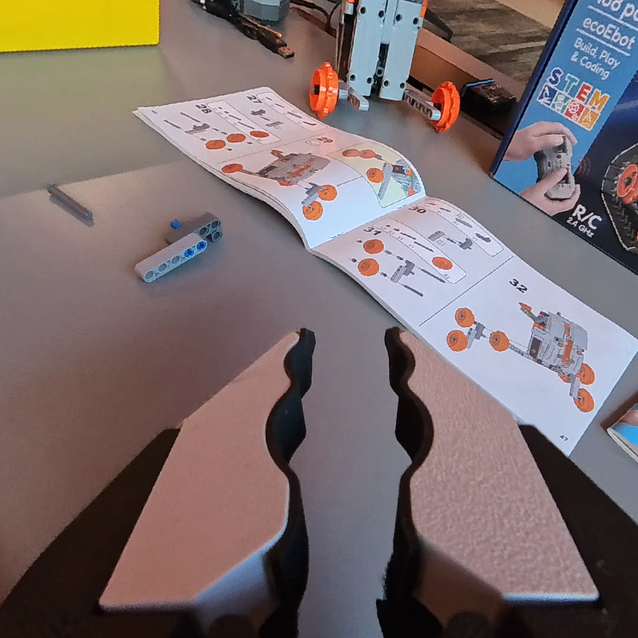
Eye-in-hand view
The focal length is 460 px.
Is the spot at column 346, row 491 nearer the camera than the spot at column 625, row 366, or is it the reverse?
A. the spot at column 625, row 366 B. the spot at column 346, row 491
B. the spot at column 346, row 491
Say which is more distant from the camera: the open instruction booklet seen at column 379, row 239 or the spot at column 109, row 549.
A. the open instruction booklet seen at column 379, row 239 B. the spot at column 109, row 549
A. the open instruction booklet seen at column 379, row 239
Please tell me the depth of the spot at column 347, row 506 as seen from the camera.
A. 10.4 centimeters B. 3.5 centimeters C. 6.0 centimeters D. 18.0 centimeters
D. 18.0 centimeters
